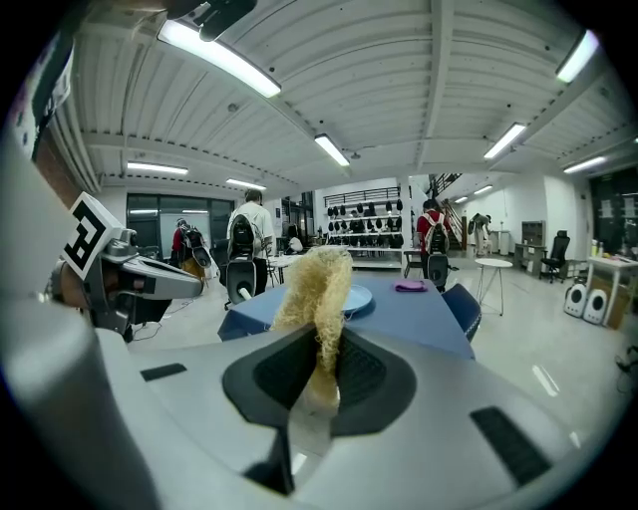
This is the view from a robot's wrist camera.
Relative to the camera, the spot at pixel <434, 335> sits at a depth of 0.31 m.
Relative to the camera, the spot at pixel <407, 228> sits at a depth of 3.34 m.
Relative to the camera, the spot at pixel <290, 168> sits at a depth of 3.58 m.
